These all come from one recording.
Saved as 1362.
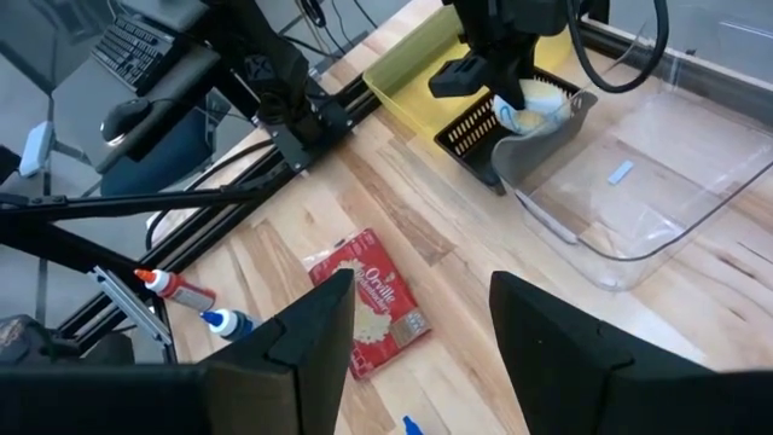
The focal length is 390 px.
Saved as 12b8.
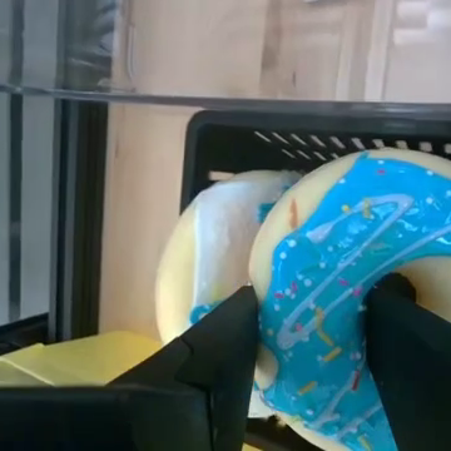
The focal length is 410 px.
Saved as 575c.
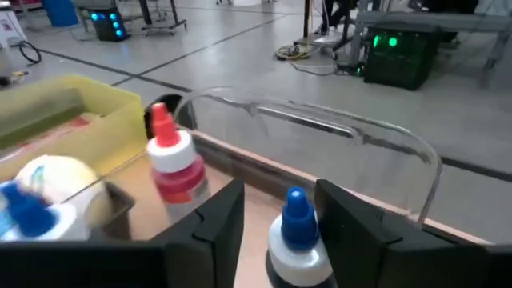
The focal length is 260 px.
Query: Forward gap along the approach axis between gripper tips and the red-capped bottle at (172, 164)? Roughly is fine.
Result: Around 5 cm forward.
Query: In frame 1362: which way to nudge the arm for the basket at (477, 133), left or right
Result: Right, no doubt.
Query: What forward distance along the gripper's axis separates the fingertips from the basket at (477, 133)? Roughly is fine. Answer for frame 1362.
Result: 43 cm from the fingertips.
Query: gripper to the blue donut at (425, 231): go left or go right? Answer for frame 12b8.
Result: Easy: right.
